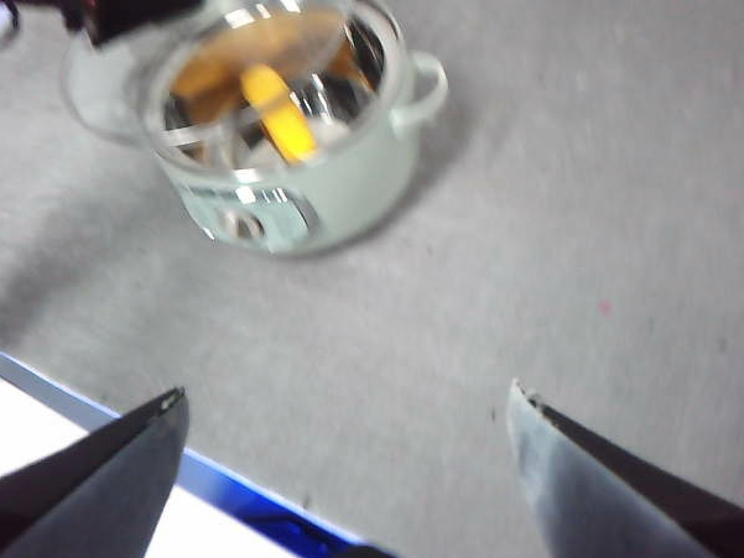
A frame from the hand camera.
Question: Where is the corn seen at (277, 115) left-right relative to the gripper fingers, and how far, in centimeters? Round it. Use signs: + is right.
Answer: -7

Question: camera to the corn seen at (277, 115) distance pls
I need it in centimeters. Round it.
Answer: 52

Question: Seen from my wrist camera, is the corn seen at (277, 115) above or below my line, and how far, in centimeters? Round it. Positive means down.
Answer: -4

